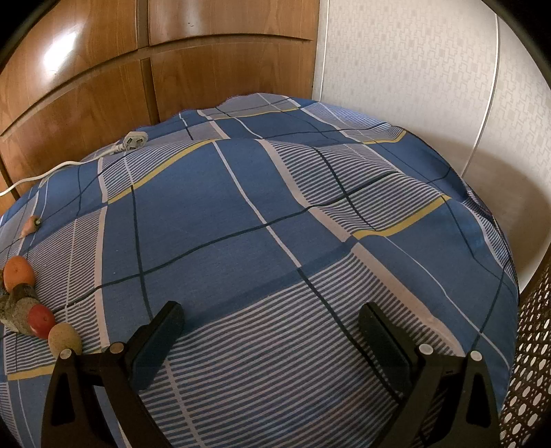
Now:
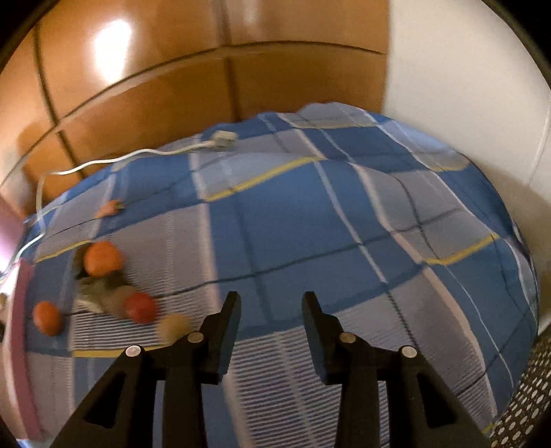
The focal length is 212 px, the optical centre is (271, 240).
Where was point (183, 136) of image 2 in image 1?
[103, 145]
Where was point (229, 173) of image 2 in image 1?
[130, 170]
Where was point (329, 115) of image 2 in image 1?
[249, 105]
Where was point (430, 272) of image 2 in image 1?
[361, 249]
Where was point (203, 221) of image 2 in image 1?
[101, 224]
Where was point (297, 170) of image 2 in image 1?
[194, 155]
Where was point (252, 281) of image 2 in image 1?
[138, 281]
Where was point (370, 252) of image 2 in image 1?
[278, 233]
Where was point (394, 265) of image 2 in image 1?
[313, 244]
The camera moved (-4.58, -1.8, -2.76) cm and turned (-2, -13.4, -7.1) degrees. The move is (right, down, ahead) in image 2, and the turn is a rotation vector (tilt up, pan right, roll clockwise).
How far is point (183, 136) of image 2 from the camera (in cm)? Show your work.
In image 1: (103, 145)
Lens distortion: too large to triangulate
Depth ≈ 36.9 cm
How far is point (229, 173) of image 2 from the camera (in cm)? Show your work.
In image 1: (130, 170)
Lens distortion: too large to triangulate
Depth ≈ 23.3 cm
